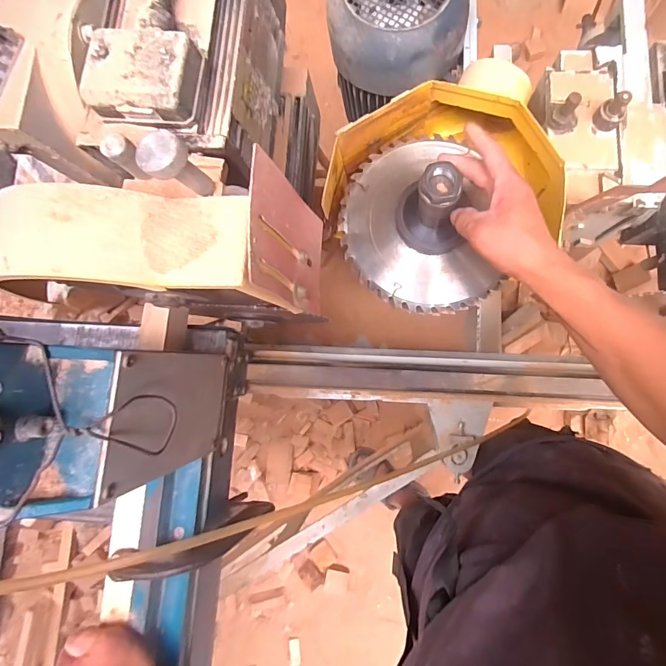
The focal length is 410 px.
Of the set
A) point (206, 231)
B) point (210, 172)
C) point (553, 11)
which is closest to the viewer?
point (206, 231)

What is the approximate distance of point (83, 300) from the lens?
1.294 meters

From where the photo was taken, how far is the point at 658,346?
29.0 centimetres

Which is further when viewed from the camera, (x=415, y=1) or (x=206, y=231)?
(x=415, y=1)

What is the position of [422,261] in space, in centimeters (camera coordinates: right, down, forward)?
(14.4, -11.4, 61.0)

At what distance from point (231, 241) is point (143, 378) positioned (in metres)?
0.187

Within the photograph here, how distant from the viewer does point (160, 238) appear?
0.287m

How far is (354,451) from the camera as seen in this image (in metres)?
1.312

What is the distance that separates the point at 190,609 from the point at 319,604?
90.2 centimetres

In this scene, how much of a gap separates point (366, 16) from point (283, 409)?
1.123 m

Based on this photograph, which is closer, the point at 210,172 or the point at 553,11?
the point at 210,172

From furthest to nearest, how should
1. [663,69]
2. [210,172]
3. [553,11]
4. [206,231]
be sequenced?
[553,11], [663,69], [210,172], [206,231]

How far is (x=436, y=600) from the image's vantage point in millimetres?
346

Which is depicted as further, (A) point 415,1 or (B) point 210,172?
(A) point 415,1

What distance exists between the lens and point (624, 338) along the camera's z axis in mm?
308

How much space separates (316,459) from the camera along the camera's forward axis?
1353 millimetres

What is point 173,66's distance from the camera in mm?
331

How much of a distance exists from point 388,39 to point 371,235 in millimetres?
280

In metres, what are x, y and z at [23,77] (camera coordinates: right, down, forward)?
(-0.265, -0.226, 0.369)

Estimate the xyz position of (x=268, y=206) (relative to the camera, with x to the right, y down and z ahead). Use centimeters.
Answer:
(-4.2, -9.0, 28.2)

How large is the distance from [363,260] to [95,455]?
339mm

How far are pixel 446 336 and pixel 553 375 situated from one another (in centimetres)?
44.8

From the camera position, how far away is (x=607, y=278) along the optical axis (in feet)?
3.583
